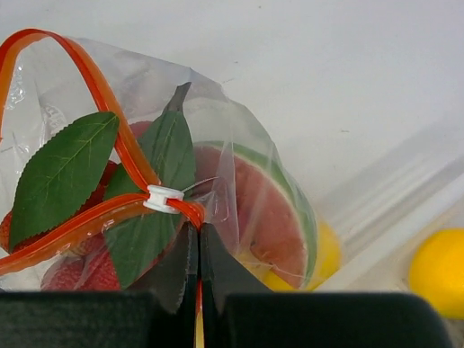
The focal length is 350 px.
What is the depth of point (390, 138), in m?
0.41
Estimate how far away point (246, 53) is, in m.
0.46
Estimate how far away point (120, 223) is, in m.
0.16
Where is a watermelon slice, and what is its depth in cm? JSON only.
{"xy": [274, 230], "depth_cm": 22.6}
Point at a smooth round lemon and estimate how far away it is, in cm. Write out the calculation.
Location: (448, 267)
Endpoints: (447, 229), (447, 317)
Apparent size = 317 - 229 = 88 px
Real size ≈ 7.5 cm
Distance = focal length · real size / apparent size = 350 · 7.5 / 88 = 29.8 cm
